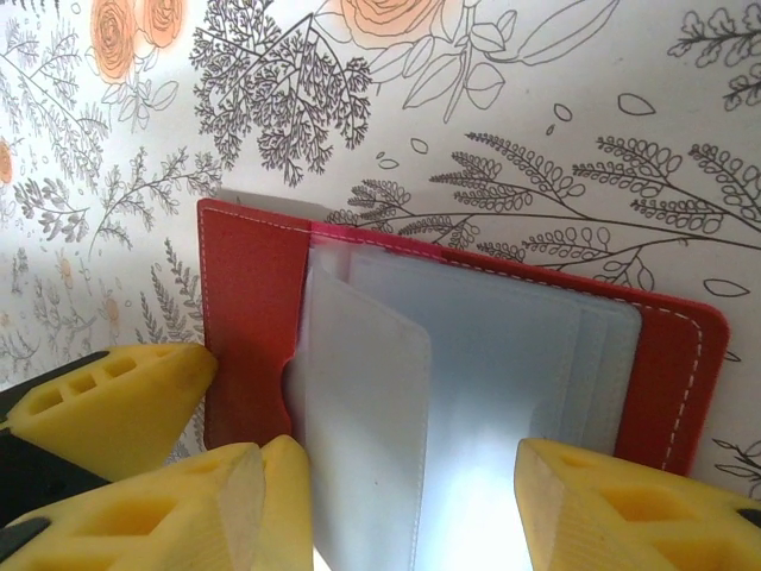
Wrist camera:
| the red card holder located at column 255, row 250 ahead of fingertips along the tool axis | 7cm. |
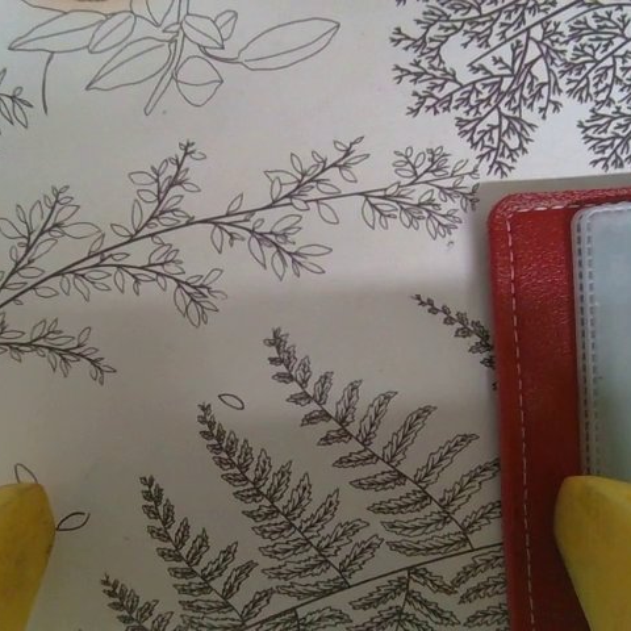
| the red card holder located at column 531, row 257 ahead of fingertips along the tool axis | 2cm. |
